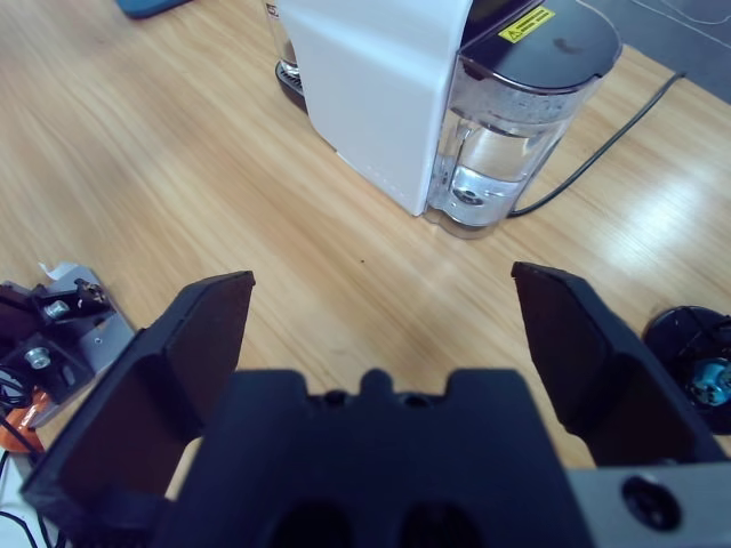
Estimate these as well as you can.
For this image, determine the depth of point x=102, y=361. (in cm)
28.8 cm
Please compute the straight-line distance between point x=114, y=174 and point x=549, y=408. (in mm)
495 mm
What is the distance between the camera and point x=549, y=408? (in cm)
26.4 cm
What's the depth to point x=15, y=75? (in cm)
45.2 cm
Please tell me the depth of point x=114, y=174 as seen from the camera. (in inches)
14.8 in
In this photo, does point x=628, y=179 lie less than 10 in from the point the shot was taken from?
No
